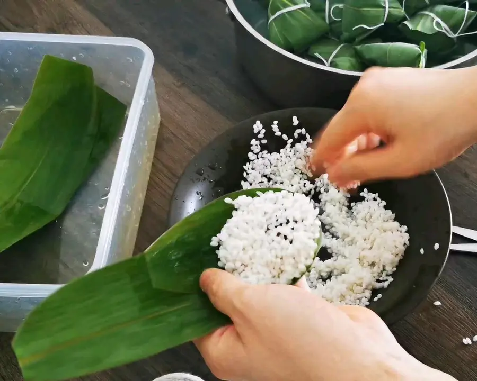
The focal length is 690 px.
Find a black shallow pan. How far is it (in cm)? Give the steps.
Pixel: (397, 195)
Edges: (204, 148), (446, 252)
Apparent span = sqrt((446 - 204)^2 + (252 - 148)^2) = 263 px
Real span ≈ 24.9 cm
Distance = focal length * real span / apparent span = 690 * 24.9 / 263 = 65.3 cm
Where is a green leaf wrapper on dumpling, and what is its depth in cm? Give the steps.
Pixel: (392, 54)
Edges: (356, 52), (426, 56)
Apparent span = sqrt((426 - 356)^2 + (56 - 52)^2) = 70 px
Real span ≈ 7.0 cm
Distance = focal length * real span / apparent span = 690 * 7.0 / 70 = 69.0 cm
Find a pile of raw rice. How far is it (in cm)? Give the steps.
Pixel: (341, 221)
Edges: (249, 159), (387, 284)
Apparent span = sqrt((387 - 249)^2 + (284 - 159)^2) = 186 px
Real span ≈ 18.0 cm
Distance = focal length * real span / apparent span = 690 * 18.0 / 186 = 66.8 cm
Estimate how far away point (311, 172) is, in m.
0.696
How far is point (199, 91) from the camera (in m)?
0.793
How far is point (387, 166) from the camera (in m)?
0.601
